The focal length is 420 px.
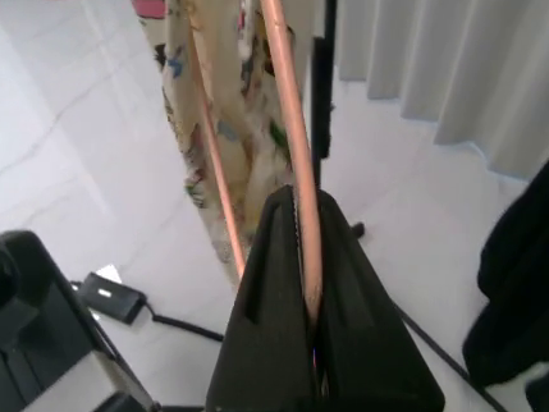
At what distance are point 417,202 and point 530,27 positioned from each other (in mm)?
603

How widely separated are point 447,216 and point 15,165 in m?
1.69

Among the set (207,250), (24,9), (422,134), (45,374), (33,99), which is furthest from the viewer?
(24,9)

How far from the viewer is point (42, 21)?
2490 mm

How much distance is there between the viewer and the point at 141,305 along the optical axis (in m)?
1.23

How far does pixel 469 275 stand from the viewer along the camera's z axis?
1.24 meters

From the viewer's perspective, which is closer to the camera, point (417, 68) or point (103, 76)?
point (417, 68)

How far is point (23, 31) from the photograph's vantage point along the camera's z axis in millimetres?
2427

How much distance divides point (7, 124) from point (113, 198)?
2.620ft

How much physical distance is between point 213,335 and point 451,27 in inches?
48.69

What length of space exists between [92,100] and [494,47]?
65.68 inches

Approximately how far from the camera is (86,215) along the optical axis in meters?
1.48

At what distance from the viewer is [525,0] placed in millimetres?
1168

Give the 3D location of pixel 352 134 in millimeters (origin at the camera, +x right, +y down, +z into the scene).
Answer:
(310, -284, 1662)

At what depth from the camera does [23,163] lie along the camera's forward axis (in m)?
1.68

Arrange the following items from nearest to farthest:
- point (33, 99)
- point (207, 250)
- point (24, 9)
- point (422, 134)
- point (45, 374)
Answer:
point (45, 374), point (207, 250), point (422, 134), point (33, 99), point (24, 9)

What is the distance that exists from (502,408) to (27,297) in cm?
106.9

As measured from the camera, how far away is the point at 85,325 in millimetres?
421

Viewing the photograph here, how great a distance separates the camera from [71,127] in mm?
1808

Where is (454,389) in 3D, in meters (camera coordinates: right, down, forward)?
(0.453, 0.462, 1.041)

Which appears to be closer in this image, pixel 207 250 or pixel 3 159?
pixel 207 250

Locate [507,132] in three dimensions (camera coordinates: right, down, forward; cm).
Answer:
(76.5, -24.2, 137.3)

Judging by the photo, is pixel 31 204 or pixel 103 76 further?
pixel 103 76
